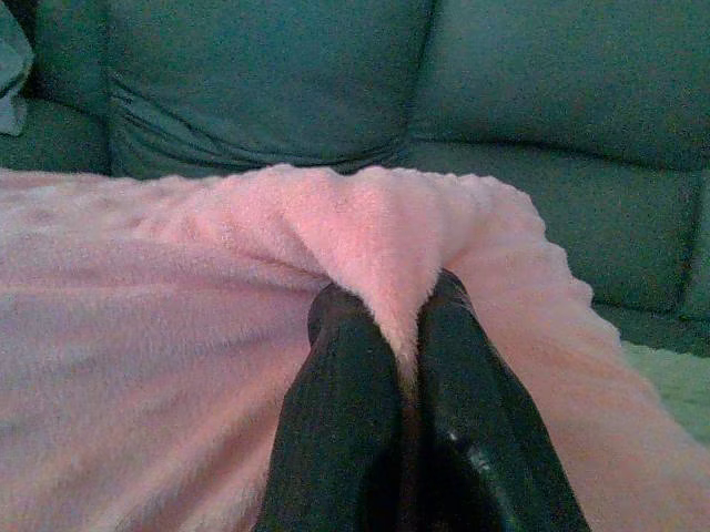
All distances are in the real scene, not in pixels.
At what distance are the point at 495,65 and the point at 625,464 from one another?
66.3cm

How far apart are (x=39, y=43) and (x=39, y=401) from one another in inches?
34.60

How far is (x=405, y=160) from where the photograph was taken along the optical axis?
72.6cm

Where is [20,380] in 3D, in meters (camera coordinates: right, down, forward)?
(-0.063, 0.022, 0.084)

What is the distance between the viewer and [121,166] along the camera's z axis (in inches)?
29.03

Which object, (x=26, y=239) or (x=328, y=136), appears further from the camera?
(x=328, y=136)

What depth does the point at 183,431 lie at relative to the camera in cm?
8.5

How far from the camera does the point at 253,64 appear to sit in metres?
0.636

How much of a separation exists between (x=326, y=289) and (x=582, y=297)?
0.304 feet

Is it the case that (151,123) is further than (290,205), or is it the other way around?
(151,123)

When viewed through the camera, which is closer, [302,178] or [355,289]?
[355,289]

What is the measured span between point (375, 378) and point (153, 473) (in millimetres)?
47

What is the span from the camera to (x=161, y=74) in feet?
2.183

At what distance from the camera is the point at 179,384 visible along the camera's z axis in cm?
9.0

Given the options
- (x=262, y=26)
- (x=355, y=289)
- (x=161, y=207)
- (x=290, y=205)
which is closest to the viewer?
(x=355, y=289)

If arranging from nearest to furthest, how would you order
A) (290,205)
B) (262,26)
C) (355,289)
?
1. (355,289)
2. (290,205)
3. (262,26)

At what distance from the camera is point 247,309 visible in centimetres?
10.1

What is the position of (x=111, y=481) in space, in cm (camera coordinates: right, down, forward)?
(-4.2, 3.7, 7.7)

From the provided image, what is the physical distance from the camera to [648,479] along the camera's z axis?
0.083 m

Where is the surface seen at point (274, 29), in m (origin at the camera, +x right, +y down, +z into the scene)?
(-0.111, -0.326, 0.616)

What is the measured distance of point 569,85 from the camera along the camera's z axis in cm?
63.9

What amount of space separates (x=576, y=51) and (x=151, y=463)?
71.8 cm

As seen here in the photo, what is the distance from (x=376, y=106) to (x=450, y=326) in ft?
2.148
